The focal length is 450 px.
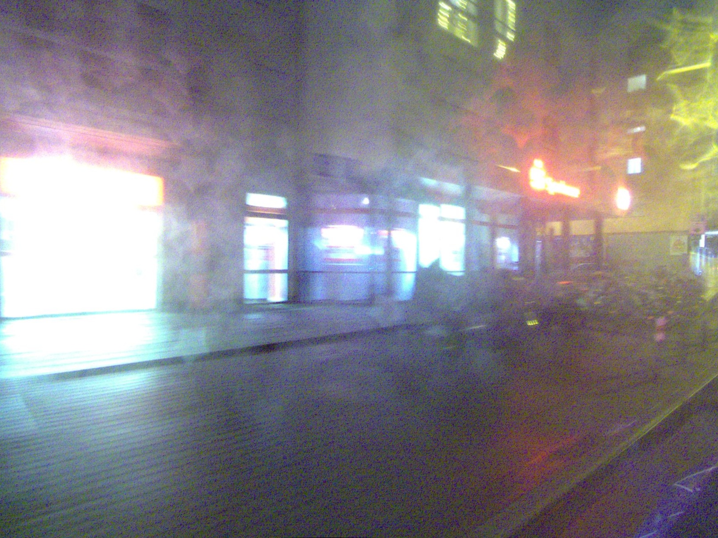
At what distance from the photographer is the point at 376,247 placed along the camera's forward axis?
11953 millimetres

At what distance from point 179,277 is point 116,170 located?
2.60 metres

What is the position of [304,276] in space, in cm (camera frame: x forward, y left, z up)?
(1245, 156, -21)

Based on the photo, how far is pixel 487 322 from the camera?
23.6ft

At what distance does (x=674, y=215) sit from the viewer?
3031 centimetres

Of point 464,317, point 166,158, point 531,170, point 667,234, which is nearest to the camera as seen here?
point 464,317

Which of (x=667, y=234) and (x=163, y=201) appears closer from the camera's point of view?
(x=163, y=201)

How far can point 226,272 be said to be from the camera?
10844 mm

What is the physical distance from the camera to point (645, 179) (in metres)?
31.4

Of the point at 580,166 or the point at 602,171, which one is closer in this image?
the point at 580,166

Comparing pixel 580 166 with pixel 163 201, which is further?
pixel 580 166

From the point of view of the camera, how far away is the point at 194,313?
949cm

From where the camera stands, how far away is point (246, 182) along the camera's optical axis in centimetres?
1114

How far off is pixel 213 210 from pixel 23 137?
13.0 feet

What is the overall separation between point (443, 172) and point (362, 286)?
12.9ft

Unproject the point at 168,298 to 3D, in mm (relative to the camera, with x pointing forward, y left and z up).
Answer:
(9828, 4328, -648)

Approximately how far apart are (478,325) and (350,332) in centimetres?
217

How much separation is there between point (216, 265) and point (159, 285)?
143 centimetres

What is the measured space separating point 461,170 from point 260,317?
6.25 metres

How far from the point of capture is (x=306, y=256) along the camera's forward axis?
1246cm

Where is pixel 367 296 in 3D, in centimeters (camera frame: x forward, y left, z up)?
(1229, -21, -72)

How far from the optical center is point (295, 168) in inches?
479

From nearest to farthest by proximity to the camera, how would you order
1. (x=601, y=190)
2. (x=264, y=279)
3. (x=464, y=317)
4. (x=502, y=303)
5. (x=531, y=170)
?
1. (x=502, y=303)
2. (x=464, y=317)
3. (x=264, y=279)
4. (x=531, y=170)
5. (x=601, y=190)
